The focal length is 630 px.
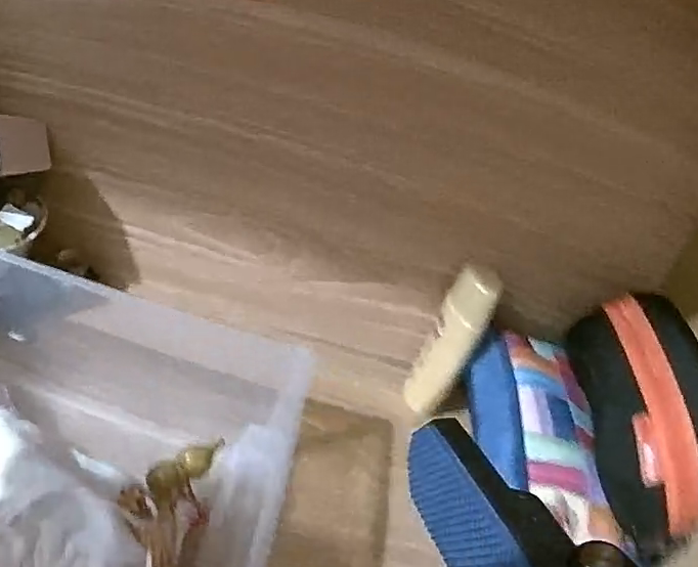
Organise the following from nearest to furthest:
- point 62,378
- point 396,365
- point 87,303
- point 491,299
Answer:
point 87,303, point 62,378, point 491,299, point 396,365

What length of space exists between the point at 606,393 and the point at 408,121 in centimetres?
19.0

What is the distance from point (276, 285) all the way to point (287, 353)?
0.127m

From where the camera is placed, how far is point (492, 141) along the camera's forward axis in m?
0.369

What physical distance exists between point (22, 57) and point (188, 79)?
0.110 m

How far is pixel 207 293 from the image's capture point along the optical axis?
0.421 meters

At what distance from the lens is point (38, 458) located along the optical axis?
219mm

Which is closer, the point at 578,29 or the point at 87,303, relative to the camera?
the point at 87,303

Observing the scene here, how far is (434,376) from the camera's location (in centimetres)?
39.3

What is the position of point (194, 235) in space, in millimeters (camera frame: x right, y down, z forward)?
(-99, -31, 401)

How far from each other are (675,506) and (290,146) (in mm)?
295

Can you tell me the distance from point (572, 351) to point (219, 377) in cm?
22.2

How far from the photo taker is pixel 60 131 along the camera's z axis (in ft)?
1.196

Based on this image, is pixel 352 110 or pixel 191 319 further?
pixel 352 110

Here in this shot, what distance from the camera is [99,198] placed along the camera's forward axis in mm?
388

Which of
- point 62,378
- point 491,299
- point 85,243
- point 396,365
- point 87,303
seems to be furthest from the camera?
point 396,365

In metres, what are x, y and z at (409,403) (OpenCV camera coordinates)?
(0.042, 0.078, 0.413)

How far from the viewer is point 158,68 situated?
13.67 inches

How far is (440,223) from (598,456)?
0.170 metres

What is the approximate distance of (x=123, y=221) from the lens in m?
0.396

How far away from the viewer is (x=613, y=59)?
1.118ft

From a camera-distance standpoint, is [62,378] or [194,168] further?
[194,168]

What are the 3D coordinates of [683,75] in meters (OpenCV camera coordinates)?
(0.217, -0.121, 0.342)
